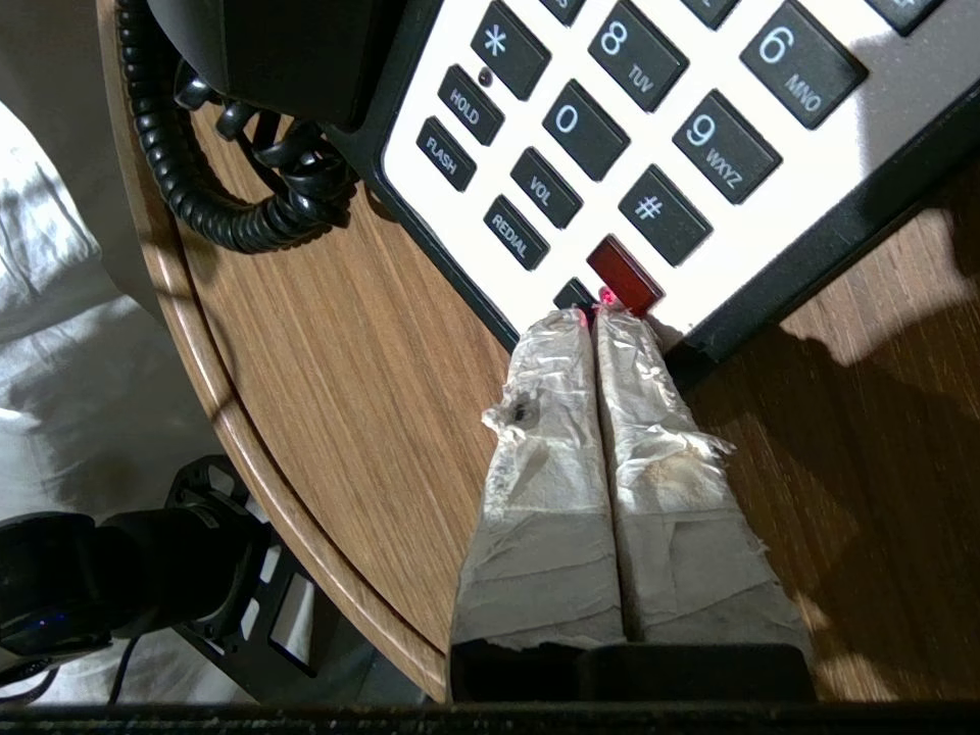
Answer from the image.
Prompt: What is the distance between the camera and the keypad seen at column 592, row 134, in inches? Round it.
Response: Approximately 4 inches

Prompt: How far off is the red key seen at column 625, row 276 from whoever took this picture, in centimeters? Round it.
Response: Approximately 12 centimeters

